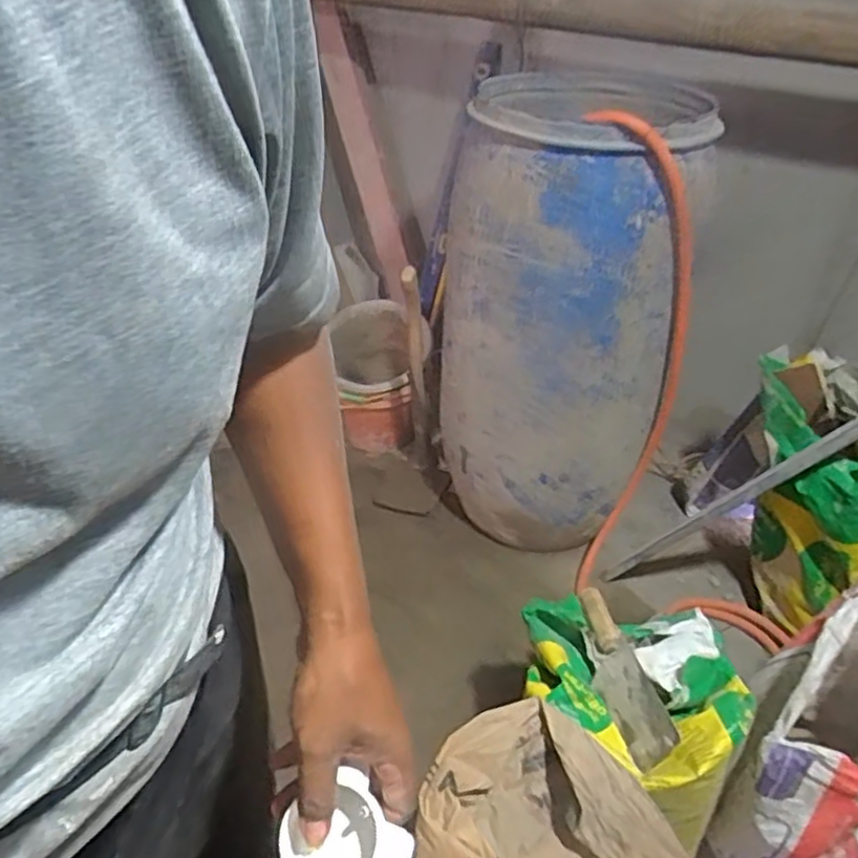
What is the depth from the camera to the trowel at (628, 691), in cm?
103.0
